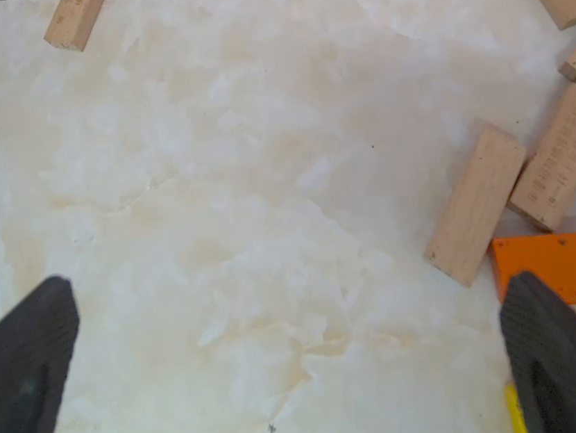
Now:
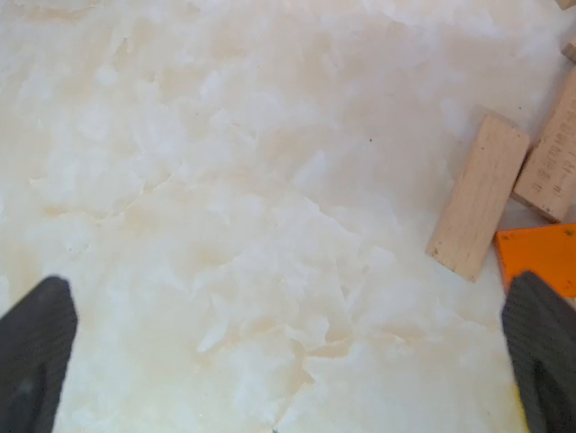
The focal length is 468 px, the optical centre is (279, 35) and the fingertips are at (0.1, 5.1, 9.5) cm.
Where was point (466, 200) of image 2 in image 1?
[463, 208]
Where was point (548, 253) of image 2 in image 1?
[541, 261]
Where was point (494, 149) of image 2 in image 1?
[491, 160]
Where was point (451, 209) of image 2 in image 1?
[449, 216]
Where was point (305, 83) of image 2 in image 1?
[310, 89]
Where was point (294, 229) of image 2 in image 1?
[296, 230]
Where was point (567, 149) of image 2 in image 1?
[562, 162]
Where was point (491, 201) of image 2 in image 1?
[487, 209]
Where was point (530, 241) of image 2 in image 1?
[524, 249]
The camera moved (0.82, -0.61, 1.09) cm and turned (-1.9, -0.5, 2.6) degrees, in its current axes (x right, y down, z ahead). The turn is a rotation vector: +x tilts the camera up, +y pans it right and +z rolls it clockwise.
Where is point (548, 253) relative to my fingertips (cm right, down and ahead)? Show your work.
In image 1: (541, 261)
Lens distortion: small
With the camera's turn undone = (541, 261) rotated by (1.9, 0.5, -2.6) degrees = (552, 231)
Parallax in y = 231 - 253 = -22 px
Pixels from centre = 231 - 35 = 196 px
Depth = (focal length · move down - pixels from centre · move ahead) / parallax = (468 · (-0.61) - 196 · 1.09) / (-22) = (-285.48 - 213.64) / (-22) = -499.12 / (-22) = 22.7 cm
Right of the camera ≈ 13.1 cm
Down from the camera ≈ 9.9 cm
Offset = (right, down, depth) - fingertips = (13.1, 9.9, 22.7) - (0.1, 5.1, 9.5) = (13.0, 4.8, 13.2) cm
Between the fingers? no
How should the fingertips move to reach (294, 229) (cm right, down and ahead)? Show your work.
In image 1: (296, 230)
Lens distortion: small
With the camera's turn undone = (296, 230) rotated by (1.9, 0.5, -2.6) degrees = (308, 211)
Parallax in y = 211 - 229 = -18 px
Pixels from centre = 211 - 35 = 176 px
Depth = (focal length · move down - pixels from centre · move ahead) / parallax = (468 · (-0.61) - 176 · 1.09) / (-18) = (-285.48 - 191.84) / (-18) = -477.32 / (-18) = 26.5 cm
Right of the camera ≈ 0.9 cm
Down from the camera ≈ 10.3 cm
Offset = (right, down, depth) - fingertips = (0.9, 10.3, 26.5) - (0.1, 5.1, 9.5) = (0.8, 5.2, 17.0) cm
Between the fingers? no
